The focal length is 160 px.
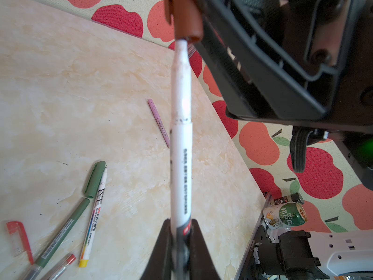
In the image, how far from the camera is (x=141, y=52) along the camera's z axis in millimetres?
513

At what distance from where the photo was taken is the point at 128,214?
268mm

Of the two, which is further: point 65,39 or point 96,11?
point 96,11

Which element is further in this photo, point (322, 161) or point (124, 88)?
point (322, 161)

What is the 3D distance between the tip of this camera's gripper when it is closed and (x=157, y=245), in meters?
0.025

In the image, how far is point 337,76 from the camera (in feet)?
0.239

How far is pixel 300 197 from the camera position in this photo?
24.03 inches

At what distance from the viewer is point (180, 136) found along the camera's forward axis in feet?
0.217

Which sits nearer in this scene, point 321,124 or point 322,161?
point 321,124

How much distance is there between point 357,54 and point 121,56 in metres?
0.486

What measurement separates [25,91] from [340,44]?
0.372m

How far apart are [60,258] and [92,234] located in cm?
3.8

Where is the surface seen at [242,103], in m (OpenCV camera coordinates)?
(0.033, -0.021, 0.096)

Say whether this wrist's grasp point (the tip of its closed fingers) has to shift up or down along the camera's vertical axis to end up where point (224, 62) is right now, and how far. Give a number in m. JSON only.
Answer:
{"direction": "up", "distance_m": 0.085}

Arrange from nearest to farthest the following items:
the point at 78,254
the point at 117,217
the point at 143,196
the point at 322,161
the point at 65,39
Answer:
1. the point at 78,254
2. the point at 117,217
3. the point at 143,196
4. the point at 65,39
5. the point at 322,161

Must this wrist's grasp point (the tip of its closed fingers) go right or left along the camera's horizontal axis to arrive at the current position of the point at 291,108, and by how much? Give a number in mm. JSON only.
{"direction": "right", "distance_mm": 57}

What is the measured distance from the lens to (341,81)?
0.075 m

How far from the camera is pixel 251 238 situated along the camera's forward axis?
47.1cm

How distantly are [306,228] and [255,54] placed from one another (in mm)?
816

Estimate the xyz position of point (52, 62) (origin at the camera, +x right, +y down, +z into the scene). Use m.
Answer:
(-0.263, -0.142, 0.291)

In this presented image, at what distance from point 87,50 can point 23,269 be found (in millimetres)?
391

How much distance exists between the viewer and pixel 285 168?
0.649 meters

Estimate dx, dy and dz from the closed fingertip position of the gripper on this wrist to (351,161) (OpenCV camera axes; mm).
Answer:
(172, -28, 72)

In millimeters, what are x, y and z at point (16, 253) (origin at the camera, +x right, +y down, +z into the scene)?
(-190, 118, 169)

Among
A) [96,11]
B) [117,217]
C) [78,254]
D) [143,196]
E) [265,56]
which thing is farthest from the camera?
[96,11]

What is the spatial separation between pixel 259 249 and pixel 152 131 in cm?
40.6

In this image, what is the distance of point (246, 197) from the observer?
21.93 inches
